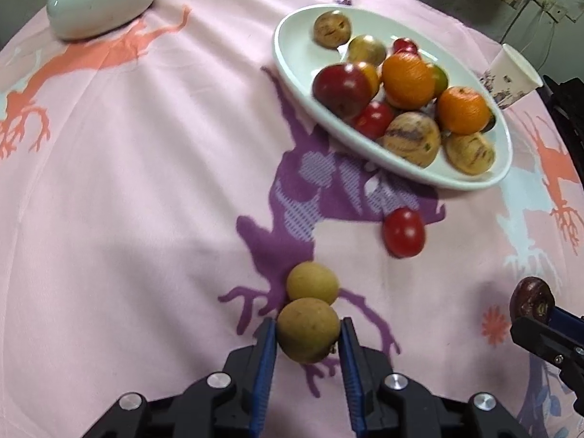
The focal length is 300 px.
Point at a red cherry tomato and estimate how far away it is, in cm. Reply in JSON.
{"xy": [403, 225], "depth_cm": 17.8}
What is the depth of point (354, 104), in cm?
17.5
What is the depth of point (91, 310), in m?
0.133
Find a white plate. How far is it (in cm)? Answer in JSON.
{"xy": [299, 56], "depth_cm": 23.1}
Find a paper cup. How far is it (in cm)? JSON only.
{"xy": [510, 78], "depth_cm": 25.3}
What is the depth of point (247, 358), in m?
0.094
